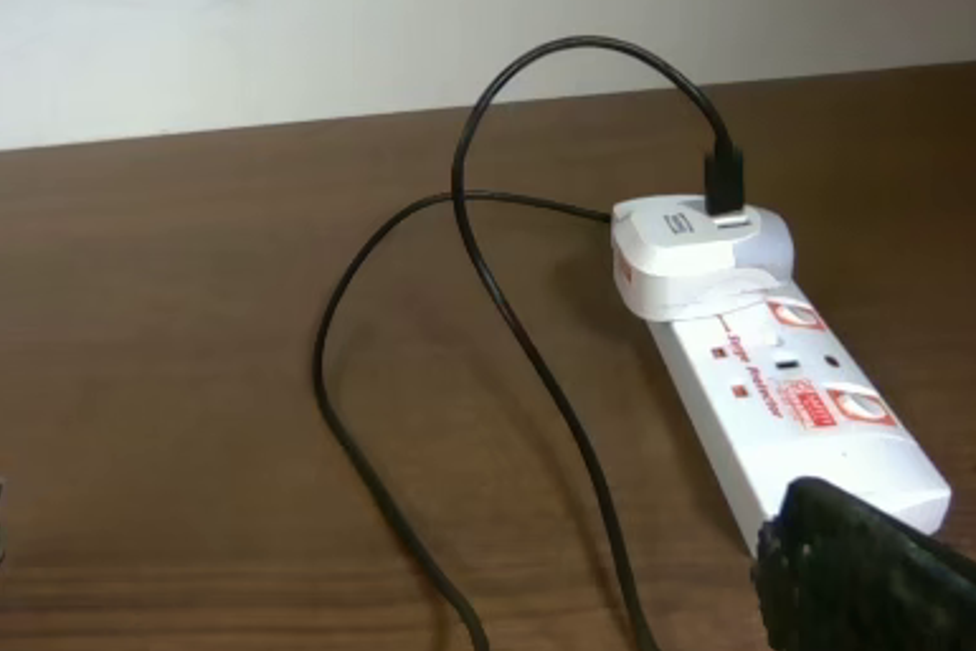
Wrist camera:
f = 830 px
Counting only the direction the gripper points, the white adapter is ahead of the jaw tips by sixteen centimetres.
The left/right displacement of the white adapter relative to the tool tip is fourteen centimetres to the right.
